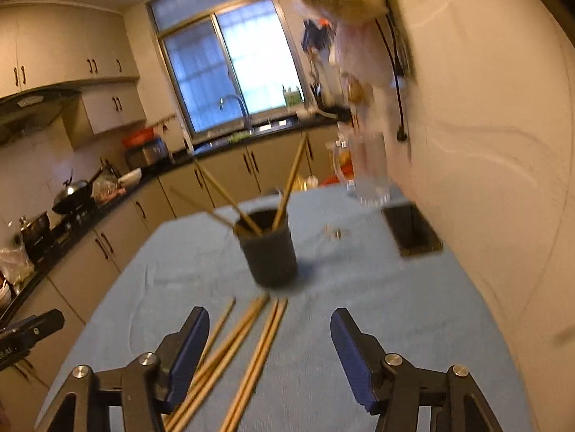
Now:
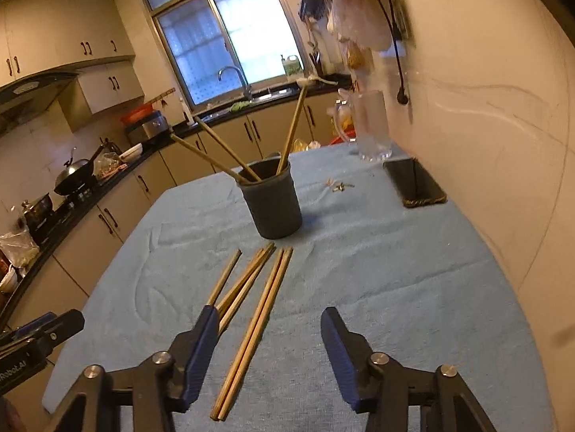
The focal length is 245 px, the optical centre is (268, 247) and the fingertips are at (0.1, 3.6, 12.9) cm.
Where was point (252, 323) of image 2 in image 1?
[246, 375]
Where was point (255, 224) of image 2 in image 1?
[251, 272]
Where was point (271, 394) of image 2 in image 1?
out of view
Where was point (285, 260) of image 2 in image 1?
[280, 312]
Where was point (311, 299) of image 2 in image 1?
[305, 353]
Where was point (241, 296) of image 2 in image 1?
[235, 347]
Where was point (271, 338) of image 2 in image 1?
[265, 392]
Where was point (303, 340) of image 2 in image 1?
[296, 395]
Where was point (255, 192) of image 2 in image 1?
[252, 244]
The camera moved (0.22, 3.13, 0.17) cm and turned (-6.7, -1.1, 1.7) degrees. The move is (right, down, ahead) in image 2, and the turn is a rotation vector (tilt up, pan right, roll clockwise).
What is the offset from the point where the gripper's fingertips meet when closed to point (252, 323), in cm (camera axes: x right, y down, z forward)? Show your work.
In image 1: (246, 375)
Lens distortion: too large to triangulate
Depth ≈ 26.1 cm
Right of the camera ≈ -1.8 cm
Down from the camera ≈ 8.3 cm
Offset = (right, down, depth) - fingertips = (-1.8, 8.3, 26.1) - (0.1, 3.6, 12.9) = (-1.9, 4.7, 13.2) cm
Between the fingers? no
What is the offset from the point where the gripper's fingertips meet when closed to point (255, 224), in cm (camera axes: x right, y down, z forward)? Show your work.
In image 1: (251, 272)
Lens distortion: small
Corrected for the turn = (251, 272) rotated by (6.7, 1.1, -1.7) degrees = (256, 244)
Disparity in y = 244 - 224 = 20 px
Pixels from centre = 244 - 247 = -3 px
Depth = (focal length * move down - pixels from centre * move ahead) / disparity = (245 * 3.13 - (-3) * 0.17) / 20 = (766.85 - (-0.51)) / 20 = 767.36 / 20 = 38.4 cm
Right of the camera = (x - centre x) * depth / focal length = (255 - 268) * 38.4 / 245 = -2.0 cm
Down from the camera = (y - centre y) * depth / focal length = (224 - 247) * 38.4 / 245 = -3.6 cm
Offset = (right, down, depth) - fingertips = (-2.0, -3.6, 38.4) - (0.1, 3.6, 12.9) = (-2.1, -7.2, 25.5) cm
Between the fingers? no
